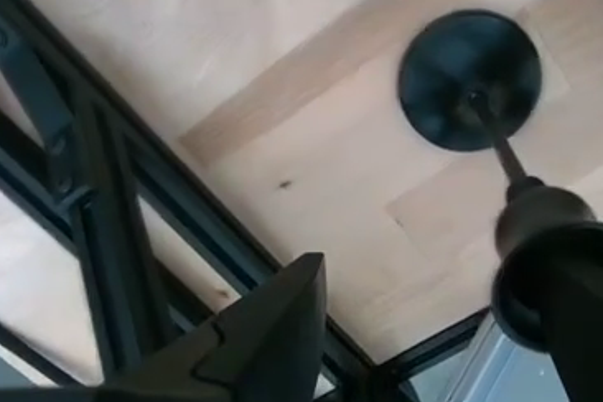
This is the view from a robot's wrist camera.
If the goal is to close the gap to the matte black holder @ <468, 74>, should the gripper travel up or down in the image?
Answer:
up
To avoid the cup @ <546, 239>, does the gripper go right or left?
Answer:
left
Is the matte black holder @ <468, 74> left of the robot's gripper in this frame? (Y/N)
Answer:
N
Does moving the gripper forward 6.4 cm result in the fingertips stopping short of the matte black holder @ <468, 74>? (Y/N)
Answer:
Y
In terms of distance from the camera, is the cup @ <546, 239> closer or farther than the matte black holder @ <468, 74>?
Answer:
closer
